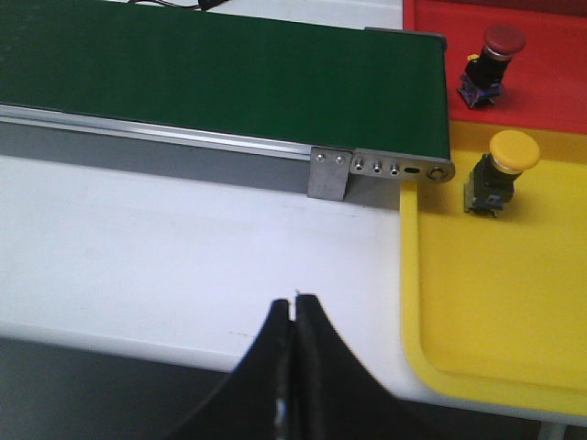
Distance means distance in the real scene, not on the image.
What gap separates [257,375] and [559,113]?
1.657 ft

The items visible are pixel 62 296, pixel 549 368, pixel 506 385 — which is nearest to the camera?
pixel 506 385

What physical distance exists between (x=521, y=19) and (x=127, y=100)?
18.94 inches

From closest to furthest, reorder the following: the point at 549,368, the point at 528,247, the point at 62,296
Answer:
1. the point at 549,368
2. the point at 62,296
3. the point at 528,247

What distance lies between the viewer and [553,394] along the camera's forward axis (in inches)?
11.47

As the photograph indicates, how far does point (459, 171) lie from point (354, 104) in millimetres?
128

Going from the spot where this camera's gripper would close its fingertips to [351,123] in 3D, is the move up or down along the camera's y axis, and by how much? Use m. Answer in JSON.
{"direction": "up", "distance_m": 0.102}

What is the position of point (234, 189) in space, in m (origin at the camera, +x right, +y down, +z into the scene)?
(-0.052, -0.018, 0.416)

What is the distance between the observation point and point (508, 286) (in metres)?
0.365

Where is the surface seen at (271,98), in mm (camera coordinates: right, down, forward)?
(-16, -94, 382)

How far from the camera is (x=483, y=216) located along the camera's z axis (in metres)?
0.402

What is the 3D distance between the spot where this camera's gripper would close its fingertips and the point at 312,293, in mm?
247

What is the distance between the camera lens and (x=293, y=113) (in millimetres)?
374

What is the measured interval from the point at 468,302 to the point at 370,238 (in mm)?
92

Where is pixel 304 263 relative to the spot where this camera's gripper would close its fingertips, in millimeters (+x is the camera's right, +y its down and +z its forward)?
(8, 13, 259)

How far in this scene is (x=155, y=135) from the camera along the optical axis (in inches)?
14.52

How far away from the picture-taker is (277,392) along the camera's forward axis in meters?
0.073

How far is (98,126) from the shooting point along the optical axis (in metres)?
0.370

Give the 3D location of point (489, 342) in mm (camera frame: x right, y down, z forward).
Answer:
(149, 99, 340)

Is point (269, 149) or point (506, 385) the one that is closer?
point (506, 385)

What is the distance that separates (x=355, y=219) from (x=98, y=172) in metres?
0.241

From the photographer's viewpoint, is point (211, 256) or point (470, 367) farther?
point (211, 256)

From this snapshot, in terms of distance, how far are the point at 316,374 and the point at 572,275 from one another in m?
0.371

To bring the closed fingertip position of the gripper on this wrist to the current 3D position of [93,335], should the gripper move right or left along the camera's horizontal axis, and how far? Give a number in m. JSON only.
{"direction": "left", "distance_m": 0.149}

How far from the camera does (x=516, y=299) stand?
0.359 m

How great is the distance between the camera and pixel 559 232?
0.395m

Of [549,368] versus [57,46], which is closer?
[549,368]
